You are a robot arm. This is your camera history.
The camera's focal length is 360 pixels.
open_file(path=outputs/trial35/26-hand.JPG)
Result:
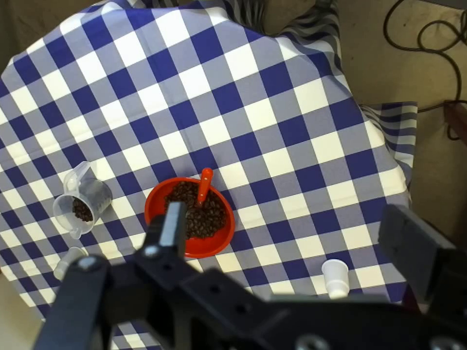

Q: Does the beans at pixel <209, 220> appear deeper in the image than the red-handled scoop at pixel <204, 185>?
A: yes
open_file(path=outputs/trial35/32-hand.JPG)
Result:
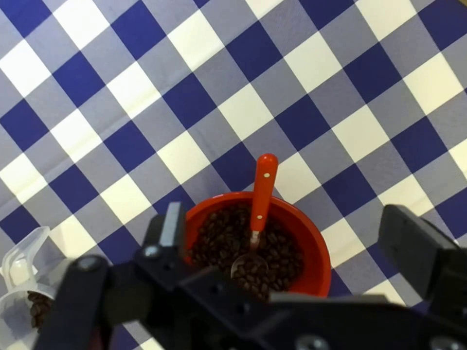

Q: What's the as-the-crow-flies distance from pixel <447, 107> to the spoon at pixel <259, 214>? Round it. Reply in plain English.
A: That's roughly 22cm.
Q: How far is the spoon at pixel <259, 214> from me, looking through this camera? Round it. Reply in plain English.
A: I'd estimate 32cm.
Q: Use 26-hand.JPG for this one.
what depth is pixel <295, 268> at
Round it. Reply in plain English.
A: Its depth is about 68cm.
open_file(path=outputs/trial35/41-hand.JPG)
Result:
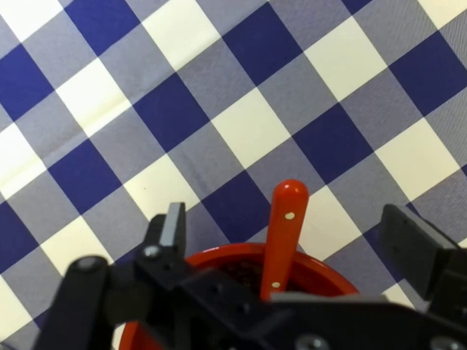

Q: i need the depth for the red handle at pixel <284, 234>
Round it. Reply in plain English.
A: 18cm from the camera.
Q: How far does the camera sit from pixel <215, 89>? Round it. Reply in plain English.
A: 26cm or so.
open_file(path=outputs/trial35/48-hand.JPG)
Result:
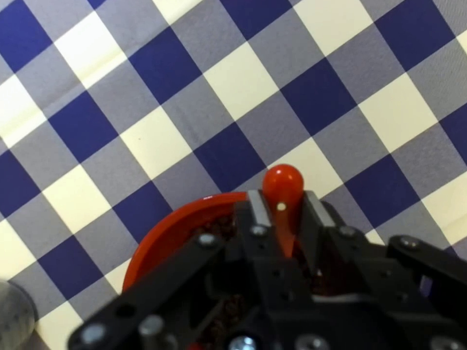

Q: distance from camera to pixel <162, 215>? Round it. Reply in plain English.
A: Its depth is about 28cm.
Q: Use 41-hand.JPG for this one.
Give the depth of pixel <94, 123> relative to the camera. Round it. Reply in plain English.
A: 26cm or so.
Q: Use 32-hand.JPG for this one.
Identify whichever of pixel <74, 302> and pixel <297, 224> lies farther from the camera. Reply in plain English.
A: Pixel <297, 224> is deeper.
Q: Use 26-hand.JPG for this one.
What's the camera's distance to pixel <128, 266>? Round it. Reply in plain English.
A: It's roughly 11cm from the lens.
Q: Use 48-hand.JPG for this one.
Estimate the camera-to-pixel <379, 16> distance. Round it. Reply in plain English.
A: About 26cm from the camera.
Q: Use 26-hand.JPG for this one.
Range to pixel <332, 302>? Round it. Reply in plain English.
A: 10cm, roughly.
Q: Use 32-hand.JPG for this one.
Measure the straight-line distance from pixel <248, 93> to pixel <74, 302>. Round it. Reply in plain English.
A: Roughly 30cm.
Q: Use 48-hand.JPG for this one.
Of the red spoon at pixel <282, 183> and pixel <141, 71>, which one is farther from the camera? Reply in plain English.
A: Pixel <141, 71> is the farther one.
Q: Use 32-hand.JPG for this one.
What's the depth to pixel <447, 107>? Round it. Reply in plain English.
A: Pixel <447, 107> sits about 36cm away.
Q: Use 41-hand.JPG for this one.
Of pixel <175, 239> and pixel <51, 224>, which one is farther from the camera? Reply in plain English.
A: Pixel <51, 224>.
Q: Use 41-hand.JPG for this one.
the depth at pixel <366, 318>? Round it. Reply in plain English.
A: Roughly 9cm.
